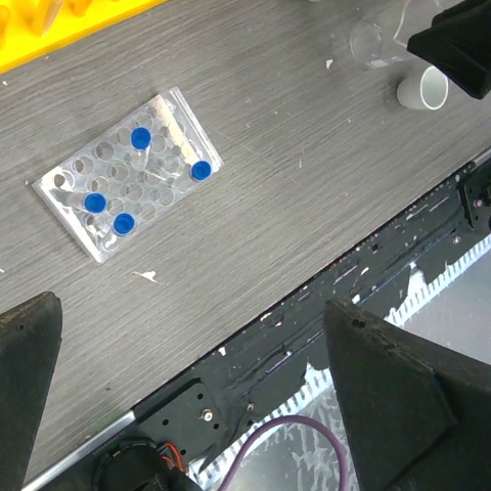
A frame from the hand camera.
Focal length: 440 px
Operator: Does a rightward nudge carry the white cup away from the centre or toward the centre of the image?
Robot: away from the centre
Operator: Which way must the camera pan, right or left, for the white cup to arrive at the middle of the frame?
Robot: right
